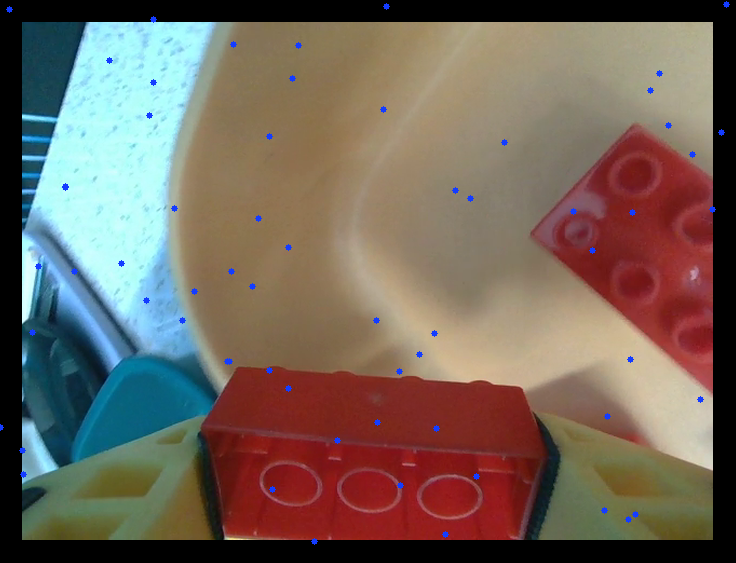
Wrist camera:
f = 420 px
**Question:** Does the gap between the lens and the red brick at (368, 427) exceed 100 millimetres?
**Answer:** no

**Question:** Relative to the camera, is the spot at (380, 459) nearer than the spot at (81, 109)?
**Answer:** yes

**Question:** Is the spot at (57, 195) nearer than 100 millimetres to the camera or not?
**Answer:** no

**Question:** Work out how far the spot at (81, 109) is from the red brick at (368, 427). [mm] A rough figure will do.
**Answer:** 272

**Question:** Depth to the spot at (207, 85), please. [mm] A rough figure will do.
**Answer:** 91

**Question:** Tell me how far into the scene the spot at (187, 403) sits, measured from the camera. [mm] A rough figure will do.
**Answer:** 127

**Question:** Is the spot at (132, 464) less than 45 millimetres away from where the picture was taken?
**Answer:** no

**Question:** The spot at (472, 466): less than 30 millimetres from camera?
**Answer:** no

